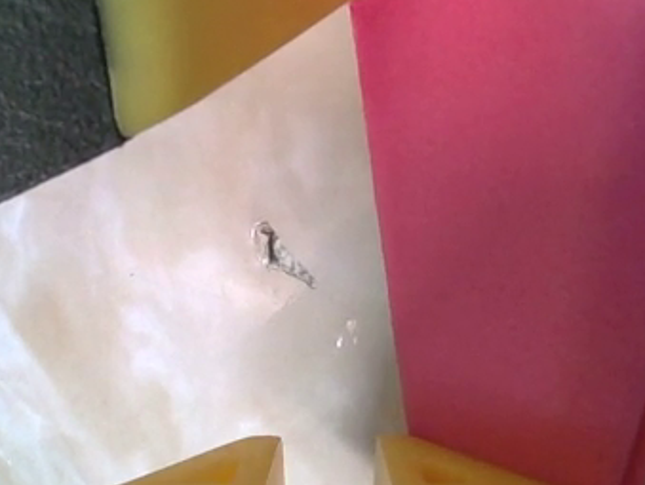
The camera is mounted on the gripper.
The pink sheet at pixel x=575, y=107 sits 7.2 centimeters from the camera.
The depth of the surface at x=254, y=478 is 7.9 centimeters.
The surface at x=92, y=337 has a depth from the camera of 14.8 centimeters.
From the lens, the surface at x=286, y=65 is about 9.7 centimeters away.
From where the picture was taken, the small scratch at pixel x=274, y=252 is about 10.7 centimeters away.
